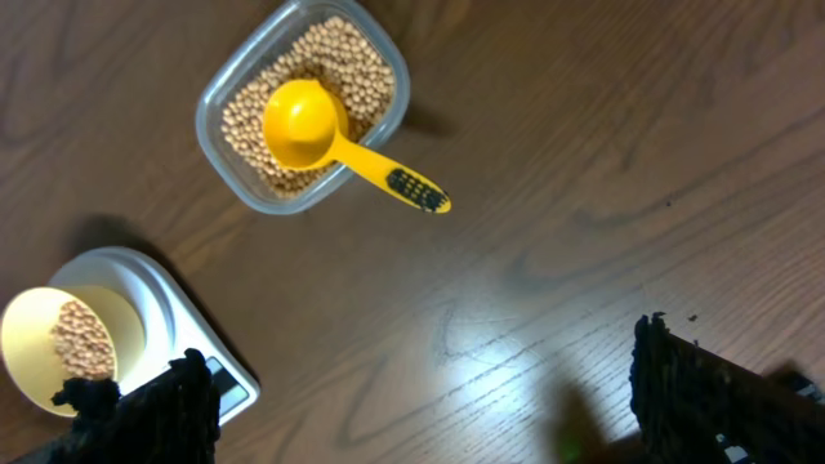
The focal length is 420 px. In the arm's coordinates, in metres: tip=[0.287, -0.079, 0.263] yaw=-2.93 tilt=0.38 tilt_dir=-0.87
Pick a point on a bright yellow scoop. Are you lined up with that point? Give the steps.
Bright yellow scoop: at (304, 114)
Spot straight below the gripper: (468, 240)
Offset right in the image ≈ -0.123 m
Offset up in the image ≈ 0.101 m
Image right, in the arm's axes = (cos(yaw), sin(yaw)) = (cos(-2.93), sin(-2.93)) = (-0.978, -0.210)
Image up, in the arm's axes = (-sin(yaw), cos(yaw)) = (0.210, -0.978)
Move = offset right × image right + offset up × image up = -0.123 × (-0.978, -0.210) + 0.101 × (0.210, -0.978) = (0.142, -0.073) m
New position = tip + move = (0.287, -0.079) + (0.142, -0.073) = (0.429, -0.152) m
Distance to move = √(0.142² + (-0.073)²) = 0.160 m
Lined up (within 0.02 m)? 0.160 ≥ 0.02, so no
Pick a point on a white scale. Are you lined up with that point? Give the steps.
White scale: at (116, 268)
Spot straight below the gripper: (468, 240)
Offset right in the image ≈ -0.327 m
Offset up in the image ≈ -0.033 m
Image right, in the arm's axes = (cos(yaw), sin(yaw)) = (cos(-2.93), sin(-2.93)) = (-0.978, -0.210)
Image up, in the arm's axes = (-sin(yaw), cos(yaw)) = (0.210, -0.978)
Move = offset right × image right + offset up × image up = -0.327 × (-0.978, -0.210) + (-0.033) × (0.210, -0.978) = (0.313, 0.101) m
New position = tip + move = (0.287, -0.079) + (0.313, 0.101) = (0.600, 0.022) m
Distance to move = √(0.313² + 0.101²) = 0.329 m
Lined up (within 0.02 m)? 0.329 ≥ 0.02, so no
